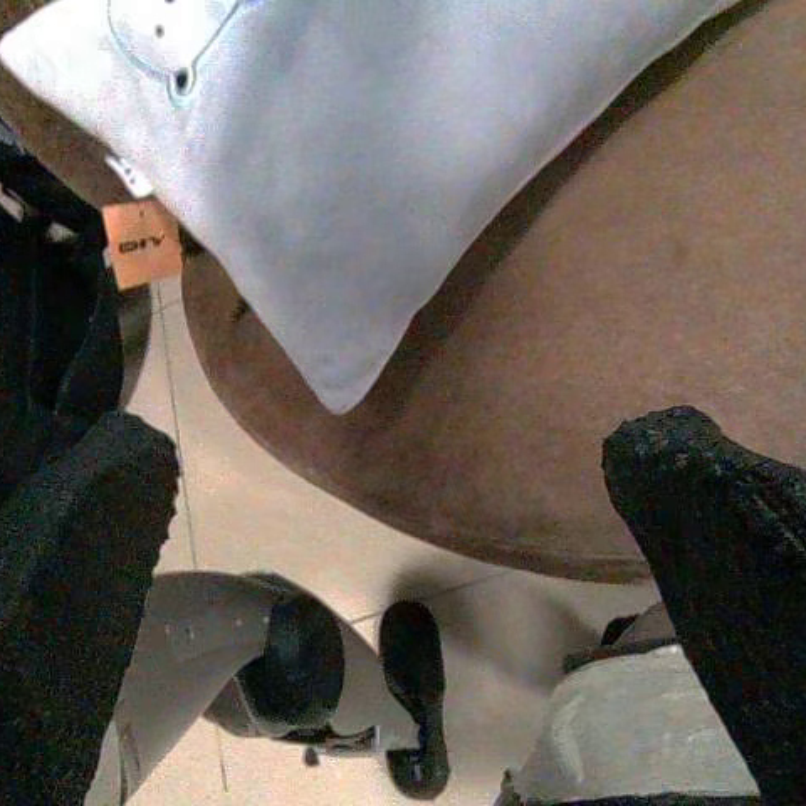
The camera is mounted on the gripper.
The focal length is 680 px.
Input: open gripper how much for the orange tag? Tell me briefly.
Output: Around 4 cm, I'd say.
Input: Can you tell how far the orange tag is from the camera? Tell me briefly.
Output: 41 cm, roughly.
